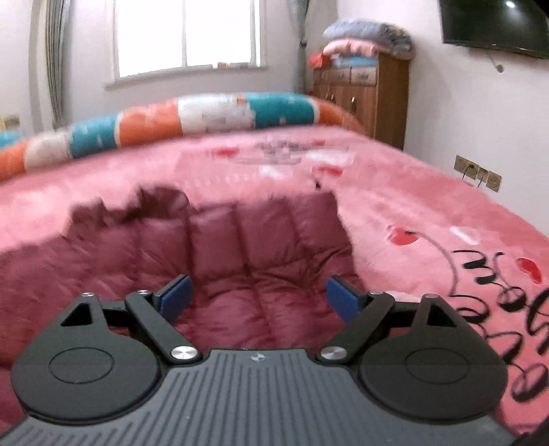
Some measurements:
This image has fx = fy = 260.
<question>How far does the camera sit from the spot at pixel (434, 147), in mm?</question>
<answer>1340</answer>
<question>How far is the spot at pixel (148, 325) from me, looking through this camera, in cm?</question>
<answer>6.7</answer>
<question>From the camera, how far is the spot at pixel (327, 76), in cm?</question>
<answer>179.2</answer>
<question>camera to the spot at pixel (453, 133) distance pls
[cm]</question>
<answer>116.2</answer>
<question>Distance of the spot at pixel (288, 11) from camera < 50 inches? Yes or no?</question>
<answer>No</answer>
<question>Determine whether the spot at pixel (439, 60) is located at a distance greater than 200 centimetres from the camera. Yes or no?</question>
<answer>No</answer>
